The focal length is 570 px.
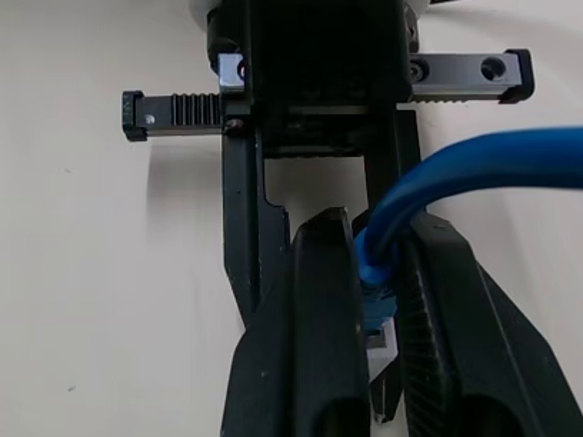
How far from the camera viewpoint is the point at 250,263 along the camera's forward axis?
0.124 m

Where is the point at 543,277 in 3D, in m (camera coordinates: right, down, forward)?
(0.081, 0.019, 0.179)

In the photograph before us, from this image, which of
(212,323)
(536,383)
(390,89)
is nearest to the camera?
(536,383)

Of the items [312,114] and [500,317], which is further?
[312,114]

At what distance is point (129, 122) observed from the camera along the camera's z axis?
15.1 cm

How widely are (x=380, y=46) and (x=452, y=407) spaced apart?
8.1 cm

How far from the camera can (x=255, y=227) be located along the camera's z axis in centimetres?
12.6

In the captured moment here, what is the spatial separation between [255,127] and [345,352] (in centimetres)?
7.7

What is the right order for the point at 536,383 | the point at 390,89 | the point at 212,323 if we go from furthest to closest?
the point at 212,323 → the point at 390,89 → the point at 536,383

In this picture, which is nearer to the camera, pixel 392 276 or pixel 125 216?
pixel 392 276

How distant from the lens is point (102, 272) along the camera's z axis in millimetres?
170

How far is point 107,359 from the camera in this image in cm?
16.0

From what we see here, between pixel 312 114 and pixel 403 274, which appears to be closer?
pixel 403 274

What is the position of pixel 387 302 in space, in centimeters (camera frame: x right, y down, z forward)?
(1.6, 1.4, 9.3)

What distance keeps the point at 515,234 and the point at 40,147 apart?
159mm

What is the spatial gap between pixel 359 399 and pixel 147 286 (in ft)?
0.390

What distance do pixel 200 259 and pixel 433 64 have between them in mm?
88

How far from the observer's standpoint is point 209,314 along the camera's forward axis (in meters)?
0.166

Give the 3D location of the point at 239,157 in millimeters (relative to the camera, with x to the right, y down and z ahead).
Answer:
(-12, -14, 129)

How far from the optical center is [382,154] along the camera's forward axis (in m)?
0.137

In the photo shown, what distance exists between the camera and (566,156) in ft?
0.172

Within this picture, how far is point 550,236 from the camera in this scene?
185 mm
